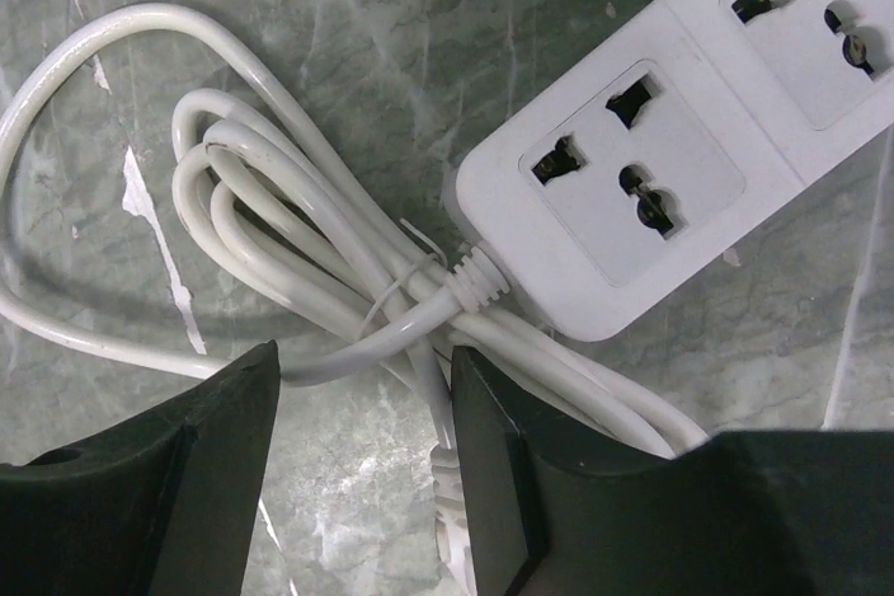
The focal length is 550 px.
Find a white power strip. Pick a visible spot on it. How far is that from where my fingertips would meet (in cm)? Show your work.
Where the fingertips would meet: pixel (365, 357), depth ≈ 14.9 cm
White power strip: pixel (748, 80), depth ≈ 10.6 cm
Ahead = object depth - fingertip depth = 10.6 - 14.9 = -4.3 cm
Right of the fingertips ≈ 7.6 cm
Down from the fingertips ≈ -5.9 cm
Distance = √(ahead² + right² + down²) = √((-4.3)² + 7.6² + (-5.9)²) = 10.5 cm
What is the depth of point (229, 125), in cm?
14.7
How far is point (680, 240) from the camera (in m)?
0.107
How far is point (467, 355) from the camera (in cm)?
13.3
